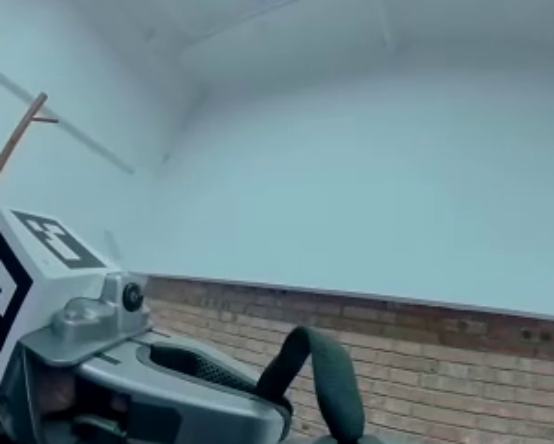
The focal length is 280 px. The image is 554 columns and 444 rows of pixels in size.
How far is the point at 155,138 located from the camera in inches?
94.42

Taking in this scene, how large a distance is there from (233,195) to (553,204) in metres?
1.598

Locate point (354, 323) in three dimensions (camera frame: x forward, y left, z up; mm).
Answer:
(1075, -319, -422)

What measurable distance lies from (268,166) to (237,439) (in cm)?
164.4

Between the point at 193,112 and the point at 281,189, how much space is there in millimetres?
1662

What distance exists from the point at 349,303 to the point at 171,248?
4.091 feet

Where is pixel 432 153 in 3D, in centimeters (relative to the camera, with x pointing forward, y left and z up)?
(113.5, -66.1, 34.0)

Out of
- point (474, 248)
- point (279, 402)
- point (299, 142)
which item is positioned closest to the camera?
point (279, 402)

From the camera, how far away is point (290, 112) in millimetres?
1864

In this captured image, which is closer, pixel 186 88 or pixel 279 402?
pixel 279 402

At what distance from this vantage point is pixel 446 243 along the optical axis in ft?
2.949

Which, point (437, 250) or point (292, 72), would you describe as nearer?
point (437, 250)

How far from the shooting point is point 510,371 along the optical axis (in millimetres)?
642

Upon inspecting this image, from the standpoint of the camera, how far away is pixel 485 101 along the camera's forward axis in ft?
3.712

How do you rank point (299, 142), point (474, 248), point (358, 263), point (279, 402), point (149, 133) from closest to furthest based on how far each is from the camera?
1. point (279, 402)
2. point (474, 248)
3. point (358, 263)
4. point (299, 142)
5. point (149, 133)

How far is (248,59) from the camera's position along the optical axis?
230.4 centimetres

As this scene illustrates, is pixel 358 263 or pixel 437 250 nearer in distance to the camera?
pixel 437 250

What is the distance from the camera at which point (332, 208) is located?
4.177ft

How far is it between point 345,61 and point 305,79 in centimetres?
30.5

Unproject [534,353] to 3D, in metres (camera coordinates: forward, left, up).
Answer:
(0.625, -0.902, -0.416)

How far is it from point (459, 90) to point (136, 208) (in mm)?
2313

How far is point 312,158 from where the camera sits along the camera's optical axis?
1.517 metres

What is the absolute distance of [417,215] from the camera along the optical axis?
1.022 m
